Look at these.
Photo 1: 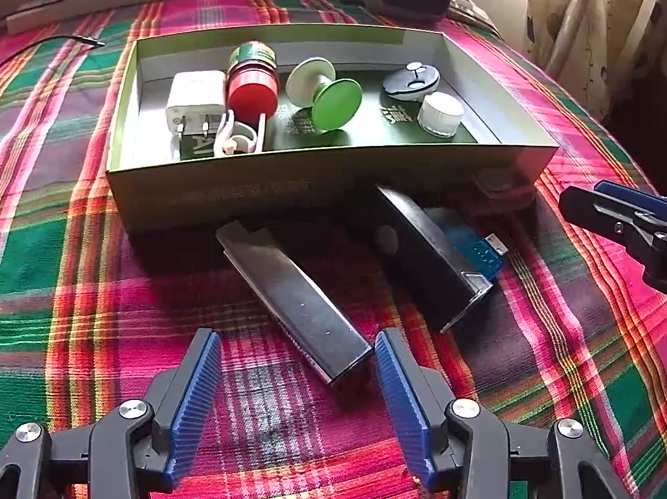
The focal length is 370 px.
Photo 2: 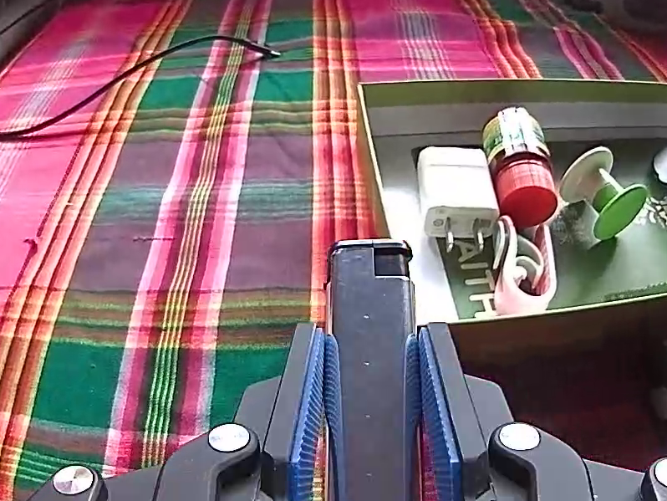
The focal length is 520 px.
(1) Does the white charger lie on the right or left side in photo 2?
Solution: right
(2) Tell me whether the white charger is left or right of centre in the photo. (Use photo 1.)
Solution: left
